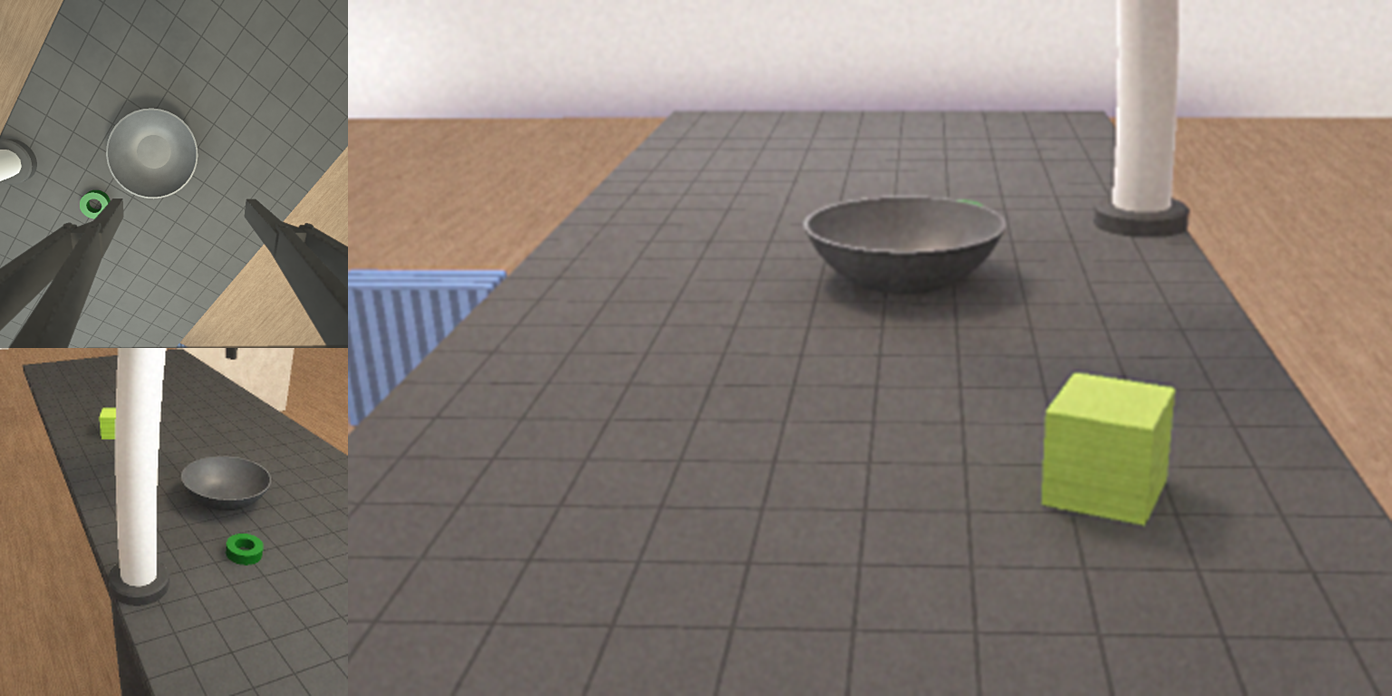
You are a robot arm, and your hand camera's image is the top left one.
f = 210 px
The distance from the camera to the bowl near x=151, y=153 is 42.6 cm.
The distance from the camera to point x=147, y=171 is 43.4 cm.
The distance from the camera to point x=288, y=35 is 38.2 cm.
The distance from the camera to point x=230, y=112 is 41.5 cm.
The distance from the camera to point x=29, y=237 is 46.8 cm.
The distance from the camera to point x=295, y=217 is 132.5 cm.
